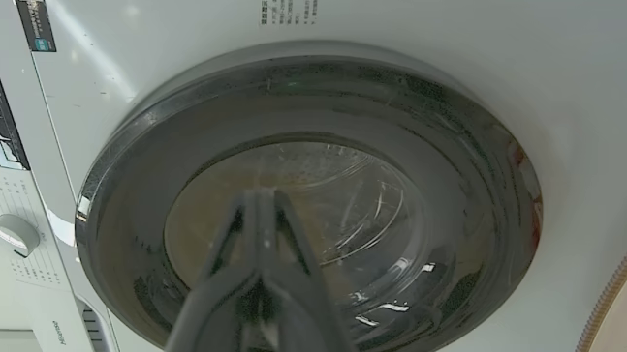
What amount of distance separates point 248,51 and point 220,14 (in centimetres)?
3.8

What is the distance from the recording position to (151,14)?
15.07 inches

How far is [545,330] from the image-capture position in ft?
2.272

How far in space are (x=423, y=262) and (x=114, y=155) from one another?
36.1cm

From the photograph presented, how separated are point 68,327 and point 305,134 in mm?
463

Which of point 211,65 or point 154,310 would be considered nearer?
point 211,65

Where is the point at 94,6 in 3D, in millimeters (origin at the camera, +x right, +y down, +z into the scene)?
(-181, -142, 374)

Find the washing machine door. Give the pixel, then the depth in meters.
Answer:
[459,154], 0.449 meters

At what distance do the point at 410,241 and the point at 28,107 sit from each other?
0.438 m

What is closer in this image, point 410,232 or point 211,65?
point 211,65

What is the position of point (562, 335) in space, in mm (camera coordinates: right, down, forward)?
(343, 221, 705)

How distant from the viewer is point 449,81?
0.411 m

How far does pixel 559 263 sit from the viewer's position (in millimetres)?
610

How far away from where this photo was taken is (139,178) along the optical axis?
0.435 metres

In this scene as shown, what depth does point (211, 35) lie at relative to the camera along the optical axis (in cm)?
39.9

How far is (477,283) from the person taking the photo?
0.561 metres

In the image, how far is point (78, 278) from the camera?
0.570 meters

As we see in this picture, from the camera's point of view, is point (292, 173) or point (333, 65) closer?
point (333, 65)
